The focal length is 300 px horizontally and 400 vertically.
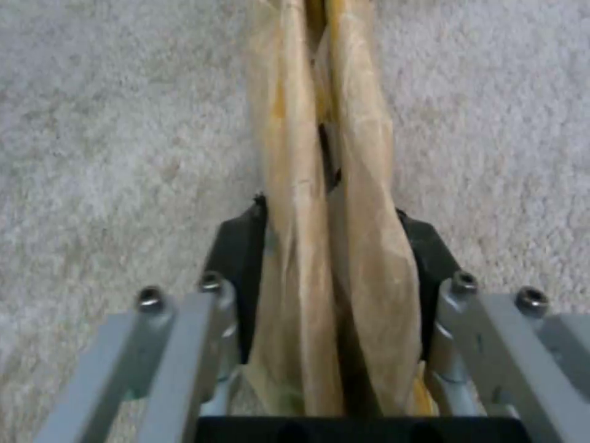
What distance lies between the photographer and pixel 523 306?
0.075 m

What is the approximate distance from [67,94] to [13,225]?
0.231 ft

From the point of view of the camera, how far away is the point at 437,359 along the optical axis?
0.296ft

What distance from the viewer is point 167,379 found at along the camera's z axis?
0.200 feet

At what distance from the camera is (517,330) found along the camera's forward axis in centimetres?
6.7

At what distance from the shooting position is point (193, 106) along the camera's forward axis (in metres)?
0.185

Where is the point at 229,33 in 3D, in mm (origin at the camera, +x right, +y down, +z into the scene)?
(-45, -95, 199)

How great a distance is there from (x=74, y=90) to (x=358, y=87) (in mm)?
196

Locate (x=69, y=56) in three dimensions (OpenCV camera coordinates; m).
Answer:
(-0.158, -0.086, 0.206)

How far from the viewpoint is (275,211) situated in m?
0.117

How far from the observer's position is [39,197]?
6.96 inches

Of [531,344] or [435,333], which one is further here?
[435,333]

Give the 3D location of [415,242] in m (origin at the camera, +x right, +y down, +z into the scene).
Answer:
(0.039, 0.005, 0.100)

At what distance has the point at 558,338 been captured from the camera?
0.071 m

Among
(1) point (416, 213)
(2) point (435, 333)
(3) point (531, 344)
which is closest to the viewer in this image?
(3) point (531, 344)

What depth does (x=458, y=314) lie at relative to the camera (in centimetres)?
8.0

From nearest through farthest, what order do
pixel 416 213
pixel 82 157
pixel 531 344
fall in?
1. pixel 531 344
2. pixel 416 213
3. pixel 82 157

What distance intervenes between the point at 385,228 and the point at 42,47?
256 millimetres

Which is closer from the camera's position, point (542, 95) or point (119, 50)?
point (542, 95)

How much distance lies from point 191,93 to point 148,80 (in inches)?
1.28

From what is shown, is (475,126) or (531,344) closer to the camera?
(531,344)

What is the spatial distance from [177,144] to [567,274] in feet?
0.655

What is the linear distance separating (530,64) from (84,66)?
0.275m
